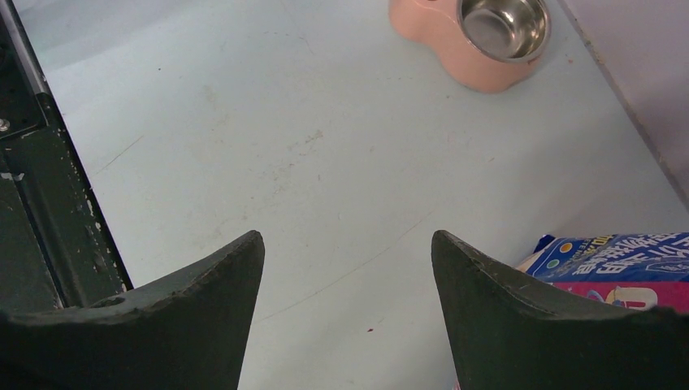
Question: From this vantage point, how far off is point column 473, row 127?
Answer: ~0.48 meters

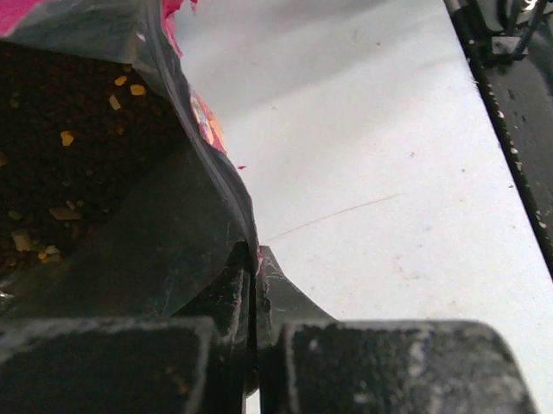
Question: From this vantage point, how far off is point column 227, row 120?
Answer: ~0.34 meters

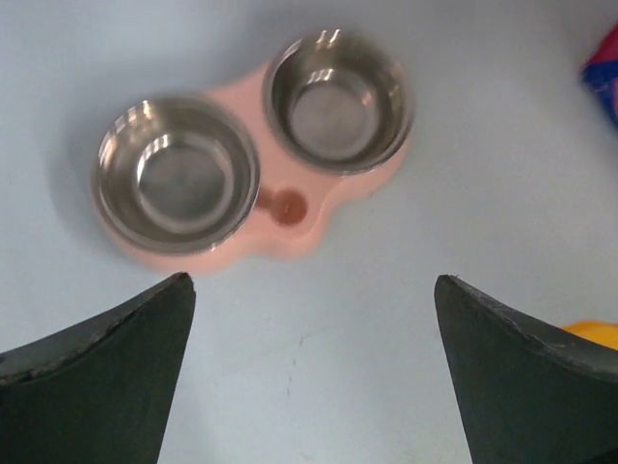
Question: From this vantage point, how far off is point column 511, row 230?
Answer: ~0.42 meters

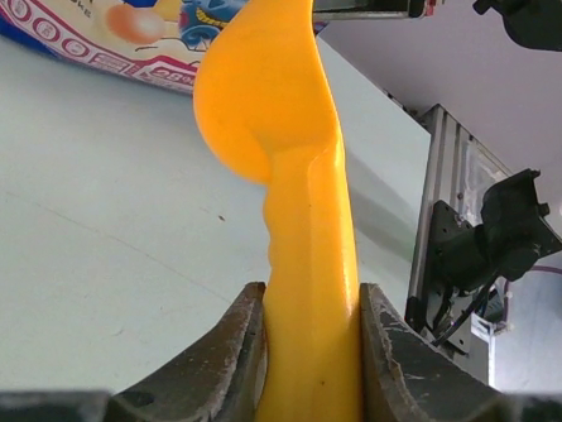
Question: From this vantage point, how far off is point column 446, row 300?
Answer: ~0.58 meters

